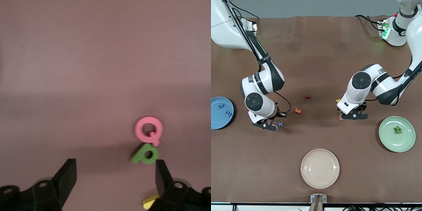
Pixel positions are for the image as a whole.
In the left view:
Prompt: Tell me whether the green P-like letter @ 145,153 sits left of the fingers. (yes/no)
Response: no

Prompt: Report the distance the green P-like letter @ 145,153 lies ahead of the fingertips along the gripper's heading.
Response: ~5.2 centimetres

